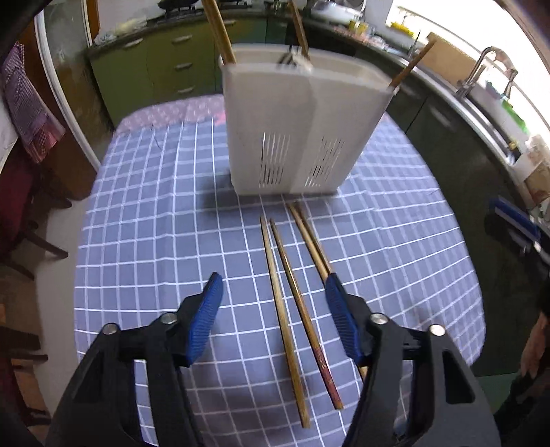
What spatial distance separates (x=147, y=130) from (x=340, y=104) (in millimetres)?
326

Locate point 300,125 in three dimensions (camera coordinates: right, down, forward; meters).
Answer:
(0.023, -0.084, 0.163)

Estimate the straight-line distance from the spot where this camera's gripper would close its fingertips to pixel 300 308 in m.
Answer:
0.09

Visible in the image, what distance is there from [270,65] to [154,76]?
153.5 centimetres

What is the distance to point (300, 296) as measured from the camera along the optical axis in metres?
0.20

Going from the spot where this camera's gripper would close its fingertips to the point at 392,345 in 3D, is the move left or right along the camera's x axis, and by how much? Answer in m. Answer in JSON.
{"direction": "right", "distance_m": 0.044}

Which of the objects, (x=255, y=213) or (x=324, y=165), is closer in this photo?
(x=324, y=165)

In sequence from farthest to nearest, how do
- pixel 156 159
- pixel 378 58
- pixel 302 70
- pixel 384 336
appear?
1. pixel 378 58
2. pixel 156 159
3. pixel 302 70
4. pixel 384 336

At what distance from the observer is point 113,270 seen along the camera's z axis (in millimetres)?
190

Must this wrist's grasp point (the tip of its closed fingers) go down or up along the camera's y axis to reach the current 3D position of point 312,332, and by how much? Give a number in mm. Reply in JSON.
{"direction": "down", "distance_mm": 71}

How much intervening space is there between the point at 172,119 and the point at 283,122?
0.889 feet

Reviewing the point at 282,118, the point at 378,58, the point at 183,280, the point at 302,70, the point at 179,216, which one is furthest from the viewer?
the point at 378,58

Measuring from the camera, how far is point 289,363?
0.557 feet

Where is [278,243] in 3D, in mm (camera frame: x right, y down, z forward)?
(6, 20, 227)

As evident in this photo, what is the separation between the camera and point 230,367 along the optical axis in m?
0.16

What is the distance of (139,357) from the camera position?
0.06 m

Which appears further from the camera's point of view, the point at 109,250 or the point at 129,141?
the point at 129,141

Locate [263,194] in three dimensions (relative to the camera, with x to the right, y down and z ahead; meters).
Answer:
(-0.012, -0.038, 0.255)

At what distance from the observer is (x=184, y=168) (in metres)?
0.26

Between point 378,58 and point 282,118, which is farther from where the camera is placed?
point 378,58

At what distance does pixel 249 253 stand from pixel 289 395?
15.5cm

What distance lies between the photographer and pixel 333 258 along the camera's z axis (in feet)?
0.75

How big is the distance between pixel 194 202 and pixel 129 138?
0.21m

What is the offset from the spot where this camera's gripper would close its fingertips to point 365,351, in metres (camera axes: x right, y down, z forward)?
(0.034, 0.011, -0.069)

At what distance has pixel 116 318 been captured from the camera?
16.6 cm

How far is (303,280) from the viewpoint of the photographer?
0.699 ft
